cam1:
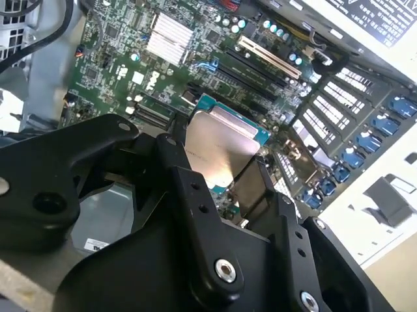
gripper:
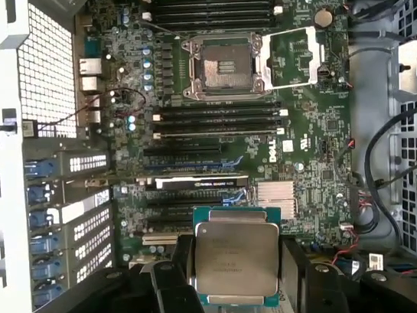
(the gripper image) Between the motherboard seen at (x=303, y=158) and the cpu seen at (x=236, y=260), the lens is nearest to the cpu.
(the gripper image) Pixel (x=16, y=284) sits 22 centimetres from the camera.
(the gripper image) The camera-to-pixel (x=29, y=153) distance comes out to 24 centimetres.
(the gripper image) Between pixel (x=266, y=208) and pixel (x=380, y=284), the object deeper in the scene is pixel (x=266, y=208).
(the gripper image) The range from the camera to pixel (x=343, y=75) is 35 centimetres.
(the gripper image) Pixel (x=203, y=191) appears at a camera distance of 36 centimetres.
